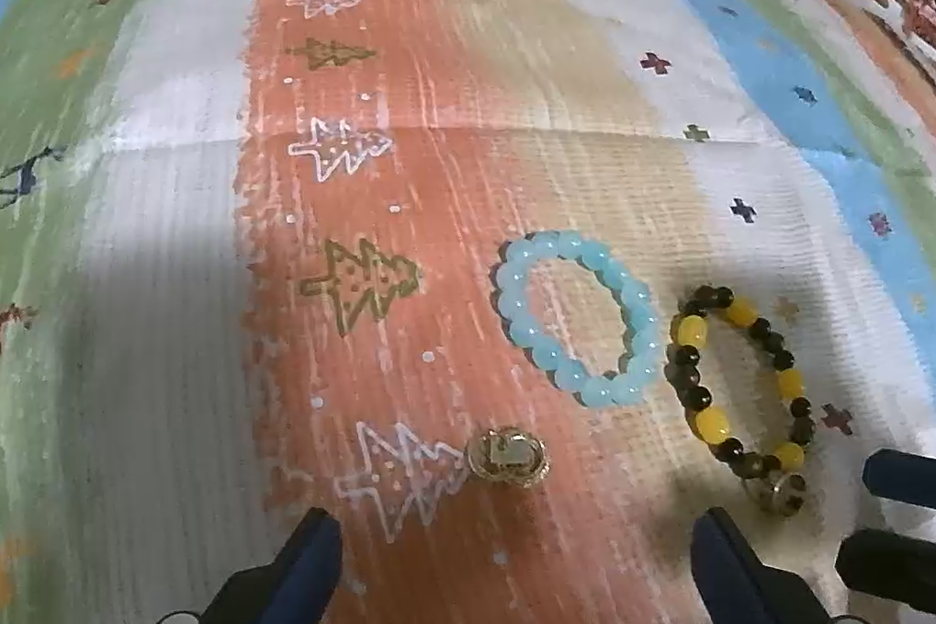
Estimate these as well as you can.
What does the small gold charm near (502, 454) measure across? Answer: The small gold charm near (502, 454) is roughly 0.018 m across.
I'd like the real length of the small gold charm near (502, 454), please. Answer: In the real world, the longest dimension of the small gold charm near (502, 454) is about 0.027 m.
